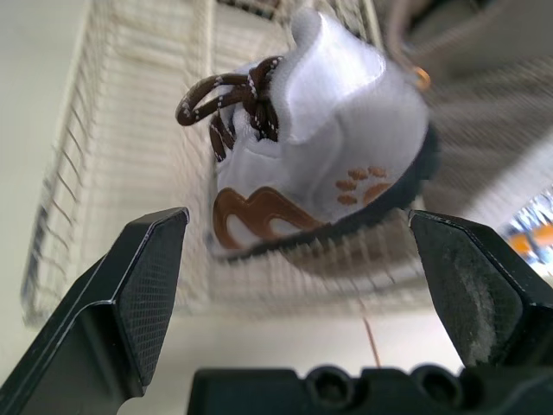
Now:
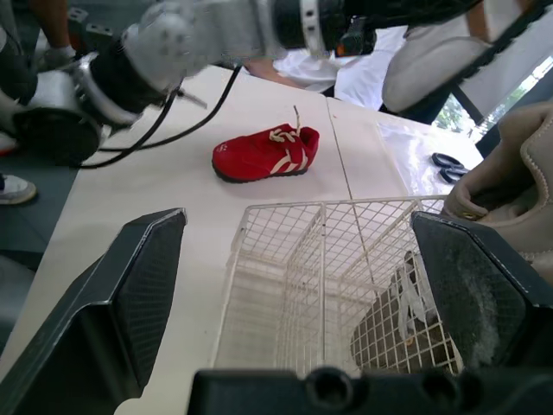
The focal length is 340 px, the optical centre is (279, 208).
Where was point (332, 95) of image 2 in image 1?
out of view
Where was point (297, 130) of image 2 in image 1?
out of view
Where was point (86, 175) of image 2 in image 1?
out of view
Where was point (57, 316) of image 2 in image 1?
on the gripper
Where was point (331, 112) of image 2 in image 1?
out of view
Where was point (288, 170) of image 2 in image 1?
out of view
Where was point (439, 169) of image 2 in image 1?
out of view
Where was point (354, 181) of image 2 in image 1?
out of view
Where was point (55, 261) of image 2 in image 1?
out of view
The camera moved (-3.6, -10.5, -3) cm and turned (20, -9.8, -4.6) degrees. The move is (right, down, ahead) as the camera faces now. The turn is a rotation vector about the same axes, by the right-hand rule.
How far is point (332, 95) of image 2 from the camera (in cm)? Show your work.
In image 1: out of view, so can't triangulate
Estimated depth ~ 89.8 cm
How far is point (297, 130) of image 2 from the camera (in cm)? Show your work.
In image 1: out of view, so can't triangulate
Estimated depth ~ 46.8 cm
